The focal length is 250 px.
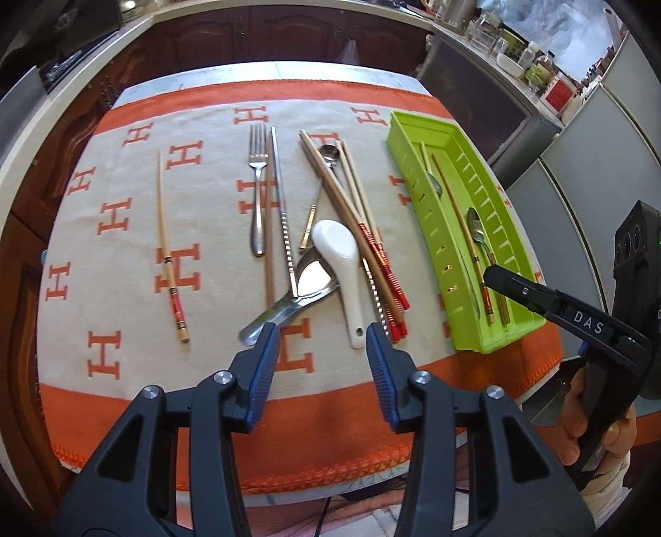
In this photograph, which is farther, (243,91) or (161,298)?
(243,91)

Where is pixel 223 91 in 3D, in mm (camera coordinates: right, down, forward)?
(-159, -267, 317)

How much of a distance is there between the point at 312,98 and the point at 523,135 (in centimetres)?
61.5

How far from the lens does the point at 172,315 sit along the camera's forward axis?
18.3 cm

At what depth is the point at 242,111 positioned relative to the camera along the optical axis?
0.30 meters

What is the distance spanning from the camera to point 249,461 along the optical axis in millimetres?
145

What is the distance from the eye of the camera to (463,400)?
0.208ft

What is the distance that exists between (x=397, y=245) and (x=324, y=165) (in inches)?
4.48

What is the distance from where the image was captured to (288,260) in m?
0.22

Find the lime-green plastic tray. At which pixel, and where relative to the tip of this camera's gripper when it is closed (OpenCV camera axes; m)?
(501, 326), offset (0.199, 0.040, 0.096)

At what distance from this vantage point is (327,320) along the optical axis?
205 millimetres

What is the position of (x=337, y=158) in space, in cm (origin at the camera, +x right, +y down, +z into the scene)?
(1.5, -11.6, 27.4)

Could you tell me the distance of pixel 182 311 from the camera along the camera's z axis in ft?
0.61

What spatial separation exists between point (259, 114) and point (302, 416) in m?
0.35

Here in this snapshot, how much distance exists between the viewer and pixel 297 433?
0.16m

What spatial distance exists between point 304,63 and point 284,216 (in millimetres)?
394

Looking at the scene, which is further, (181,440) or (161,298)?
(161,298)
